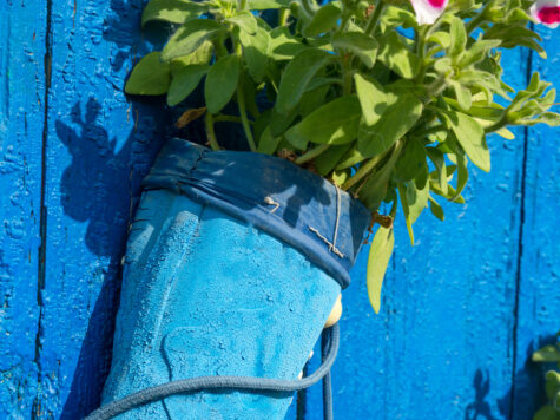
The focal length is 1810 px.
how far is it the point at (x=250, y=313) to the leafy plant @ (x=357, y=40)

13.5 cm

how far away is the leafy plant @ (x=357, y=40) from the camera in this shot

82.2 cm

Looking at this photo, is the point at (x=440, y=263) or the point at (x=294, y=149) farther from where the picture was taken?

the point at (x=440, y=263)

